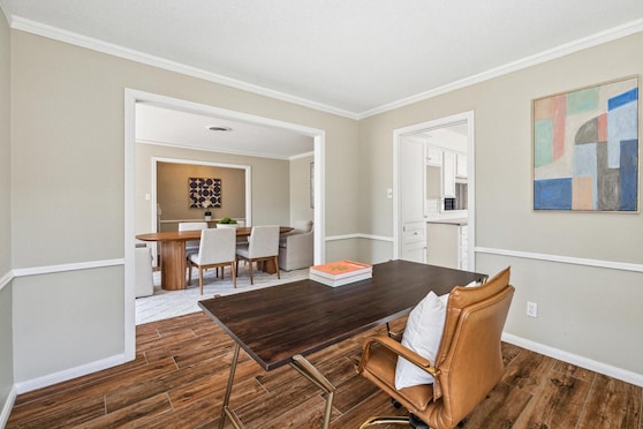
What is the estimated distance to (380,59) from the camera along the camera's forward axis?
7.68ft

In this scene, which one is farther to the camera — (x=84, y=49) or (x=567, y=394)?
(x=84, y=49)

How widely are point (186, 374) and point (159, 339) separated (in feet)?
2.37

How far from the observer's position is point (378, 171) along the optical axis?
362 cm

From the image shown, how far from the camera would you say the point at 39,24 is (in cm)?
200

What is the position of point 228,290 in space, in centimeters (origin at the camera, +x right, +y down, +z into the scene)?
(-129, 106, 418)

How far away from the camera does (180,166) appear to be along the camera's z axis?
7.53 meters

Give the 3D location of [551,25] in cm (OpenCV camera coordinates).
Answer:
(157, -129, 181)

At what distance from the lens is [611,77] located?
1.85 meters

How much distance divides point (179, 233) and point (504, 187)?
14.9ft

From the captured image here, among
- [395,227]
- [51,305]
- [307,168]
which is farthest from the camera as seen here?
[307,168]

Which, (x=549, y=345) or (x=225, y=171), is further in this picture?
(x=225, y=171)

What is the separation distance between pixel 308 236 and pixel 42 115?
3844 millimetres

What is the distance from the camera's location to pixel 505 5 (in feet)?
5.33

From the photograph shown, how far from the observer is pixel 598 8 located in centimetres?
163

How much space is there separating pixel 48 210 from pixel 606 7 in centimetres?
384

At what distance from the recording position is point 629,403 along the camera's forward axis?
5.39 ft

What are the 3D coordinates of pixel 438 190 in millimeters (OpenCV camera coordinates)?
(1963, -400, 4609)

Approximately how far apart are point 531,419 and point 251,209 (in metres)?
6.46

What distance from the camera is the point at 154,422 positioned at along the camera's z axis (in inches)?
66.8

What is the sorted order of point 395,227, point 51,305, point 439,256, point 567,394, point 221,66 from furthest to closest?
point 439,256
point 395,227
point 221,66
point 51,305
point 567,394

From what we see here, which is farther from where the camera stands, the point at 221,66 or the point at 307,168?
the point at 307,168

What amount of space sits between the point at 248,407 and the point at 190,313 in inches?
73.4
